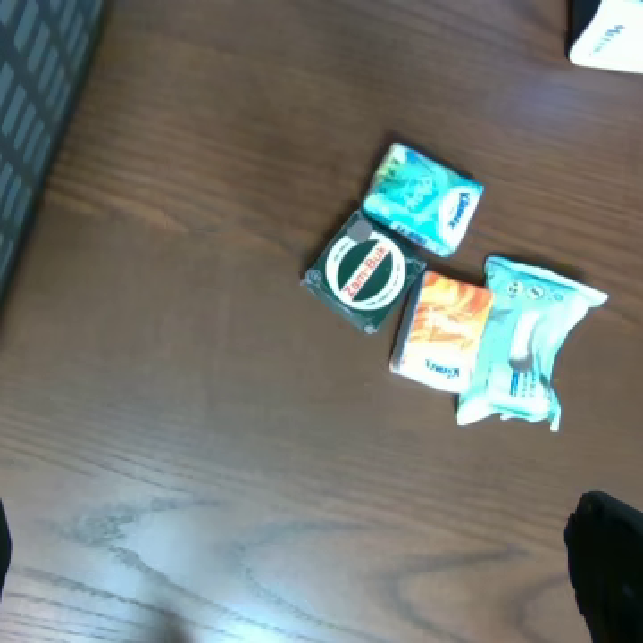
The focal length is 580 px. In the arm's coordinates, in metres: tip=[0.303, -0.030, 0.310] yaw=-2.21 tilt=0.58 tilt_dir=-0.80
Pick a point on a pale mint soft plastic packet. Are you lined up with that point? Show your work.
Pale mint soft plastic packet: pixel (542, 302)
Spot straight below the gripper: (234, 419)
Gap right in the image ≈ 0.209 m
Gap up in the image ≈ 0.082 m
Image right, in the arm's axes = (cos(yaw), sin(yaw)) = (cos(-2.21), sin(-2.21)) = (-0.597, -0.803)
Image up, in the arm's axes = (-sin(yaw), cos(yaw)) = (0.803, -0.597)
Move = gap right × image right + gap up × image up = 0.209 × (-0.597, -0.803) + 0.082 × (0.803, -0.597) = (-0.059, -0.217) m
New position = tip + move = (0.303, -0.030) + (-0.059, -0.217) = (0.244, -0.247) m
Distance to move = √((-0.059)² + (-0.217)²) = 0.225 m
Lined up (within 0.02 m)? 0.225 ≥ 0.02, so no
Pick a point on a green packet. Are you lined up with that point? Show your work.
Green packet: pixel (363, 274)
Spot straight below the gripper: (234, 419)
Gap right in the image ≈ 0.086 m
Gap up in the image ≈ 0.100 m
Image right, in the arm's axes = (cos(yaw), sin(yaw)) = (cos(-2.21), sin(-2.21)) = (-0.597, -0.803)
Image up, in the arm's axes = (-sin(yaw), cos(yaw)) = (0.803, -0.597)
Move = gap right × image right + gap up × image up = 0.086 × (-0.597, -0.803) + 0.100 × (0.803, -0.597) = (0.029, -0.129) m
New position = tip + move = (0.303, -0.030) + (0.029, -0.129) = (0.332, -0.159) m
Distance to move = √(0.029² + (-0.129)²) = 0.132 m
Lined up (within 0.02 m)? 0.132 ≥ 0.02, so no
